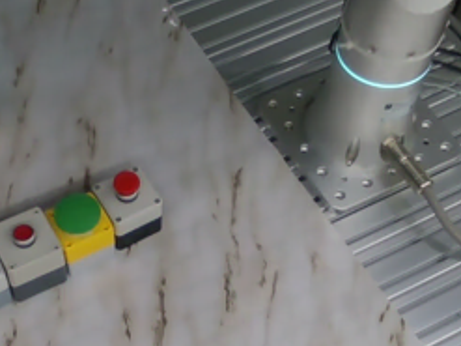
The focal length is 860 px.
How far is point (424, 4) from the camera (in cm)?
97.4
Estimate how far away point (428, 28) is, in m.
1.01
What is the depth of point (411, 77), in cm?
109.0
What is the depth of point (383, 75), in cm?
107.6
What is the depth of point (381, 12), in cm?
99.7
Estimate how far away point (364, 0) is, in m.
1.01
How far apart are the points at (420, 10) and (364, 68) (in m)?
0.11
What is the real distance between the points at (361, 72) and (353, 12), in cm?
7.9
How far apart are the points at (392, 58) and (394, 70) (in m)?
0.02
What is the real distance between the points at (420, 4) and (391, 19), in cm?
3.8
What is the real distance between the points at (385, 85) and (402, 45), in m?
0.07
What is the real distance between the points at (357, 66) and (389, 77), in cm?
4.2
